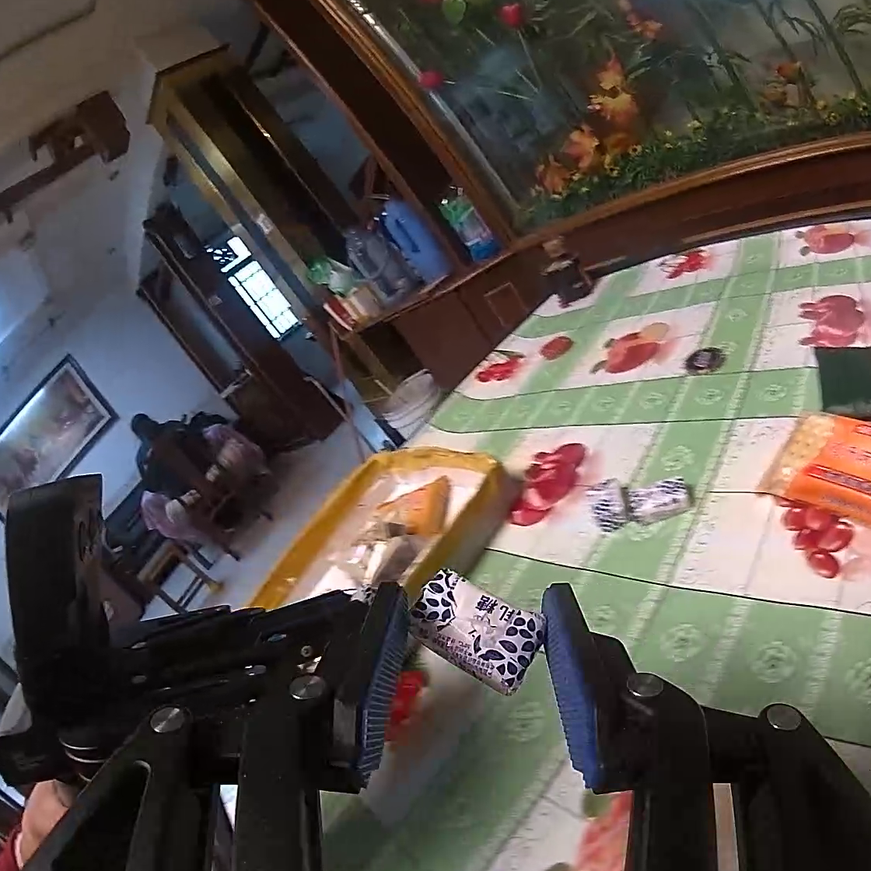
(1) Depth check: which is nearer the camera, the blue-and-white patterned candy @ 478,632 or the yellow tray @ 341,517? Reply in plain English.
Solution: Of the two, the blue-and-white patterned candy @ 478,632 and the yellow tray @ 341,517, the one nearest the camera is the blue-and-white patterned candy.
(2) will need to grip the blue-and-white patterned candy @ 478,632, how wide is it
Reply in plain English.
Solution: The breadth of the blue-and-white patterned candy @ 478,632 is about 0.8 inches.
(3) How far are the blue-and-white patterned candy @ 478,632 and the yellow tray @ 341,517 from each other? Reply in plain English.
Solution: The blue-and-white patterned candy @ 478,632 and the yellow tray @ 341,517 are 15.1 inches apart.
